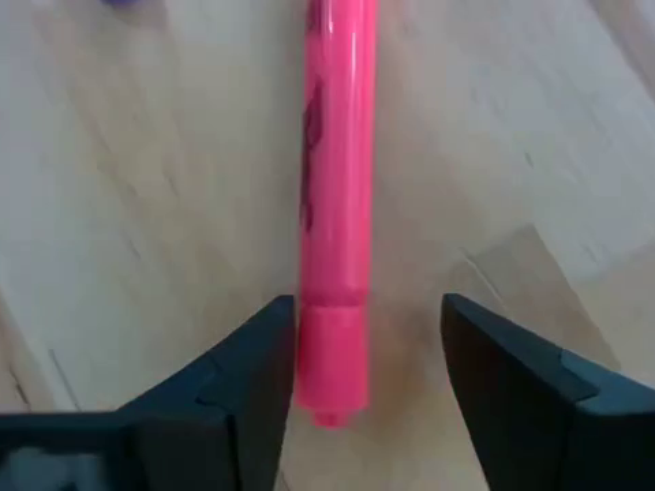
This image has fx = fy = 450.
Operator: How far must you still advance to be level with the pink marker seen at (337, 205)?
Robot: Approximately 8 millimetres.
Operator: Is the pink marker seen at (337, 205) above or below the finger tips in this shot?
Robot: Above.
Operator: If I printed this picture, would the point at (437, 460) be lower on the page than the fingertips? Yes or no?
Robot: Yes.
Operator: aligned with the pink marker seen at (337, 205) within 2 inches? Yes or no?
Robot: Yes.
